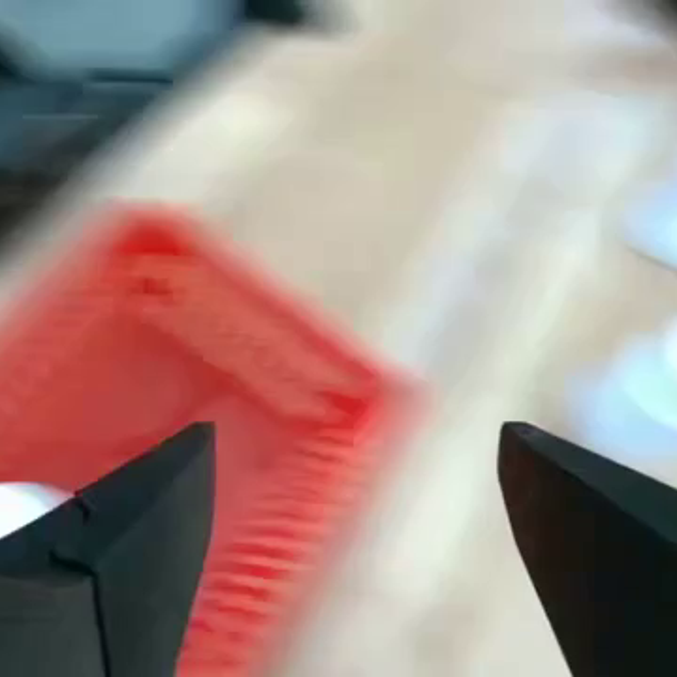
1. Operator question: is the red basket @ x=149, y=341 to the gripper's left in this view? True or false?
True
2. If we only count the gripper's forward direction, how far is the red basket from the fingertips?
13.3cm
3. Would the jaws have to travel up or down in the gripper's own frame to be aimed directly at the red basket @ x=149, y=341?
Down
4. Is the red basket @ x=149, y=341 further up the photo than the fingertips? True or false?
True
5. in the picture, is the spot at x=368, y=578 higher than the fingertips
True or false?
False
